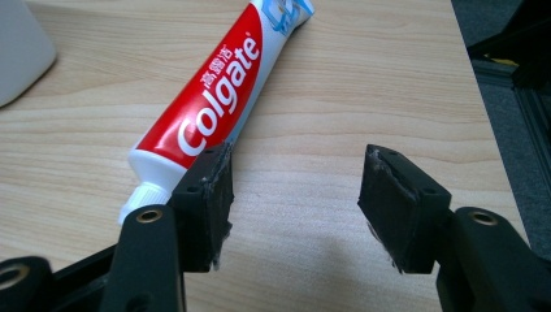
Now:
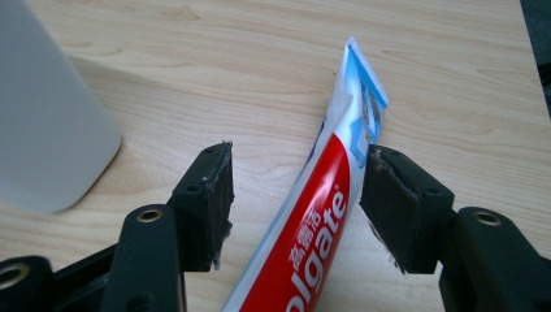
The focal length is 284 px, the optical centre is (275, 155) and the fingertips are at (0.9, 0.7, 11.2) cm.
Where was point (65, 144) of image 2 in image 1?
out of view
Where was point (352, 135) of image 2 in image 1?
[264, 1]
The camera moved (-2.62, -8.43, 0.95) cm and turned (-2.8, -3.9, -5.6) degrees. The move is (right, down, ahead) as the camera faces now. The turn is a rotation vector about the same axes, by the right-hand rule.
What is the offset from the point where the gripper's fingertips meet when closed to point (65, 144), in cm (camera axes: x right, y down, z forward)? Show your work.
Same point in image 1: out of view, so can't triangulate
Depth by eye ≈ 14.7 cm
Right of the camera = (x - centre x) · depth / focal length = (65 - 275) · 14.7 / 284 = -10.9 cm
Down from the camera = (y - centre y) · depth / focal length = (144 - 155) · 14.7 / 284 = -0.6 cm
From the fingertips = (right, down, depth) - fingertips = (-10.9, -0.6, 14.7) - (0.9, 0.7, 11.2) = (-11.8, -1.3, 3.5) cm
Would the fingertips close on that exact spot? no
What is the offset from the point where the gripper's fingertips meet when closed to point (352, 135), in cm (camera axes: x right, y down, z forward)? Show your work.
Same point in image 1: (264, 1)
Lens distortion: small
Corrected for the turn = (264, 1) rotated by (2.8, 3.9, 5.6) degrees = (300, -17)
Parallax in y = -17 - 135 = -152 px
Pixels from centre = -17 - 155 = -172 px
Depth = (focal length · move down - pixels from centre · move ahead) / parallax = (284 · (-8.43) - (-172) · 0.95) / (-152) = (-2394.12 - (-163.4)) / (-152) = -2230.72 / (-152) = 14.7 cm
Right of the camera = (x - centre x) · depth / focal length = (352 - 275) · 14.7 / 284 = 4.0 cm
Down from the camera = (y - centre y) · depth / focal length = (135 - 155) · 14.7 / 284 = -1.0 cm
From the fingertips = (right, down, depth) - fingertips = (4.0, -1.0, 14.7) - (0.9, 0.7, 11.2) = (3.1, -1.7, 3.5) cm
Would the fingertips close on that exact spot? no
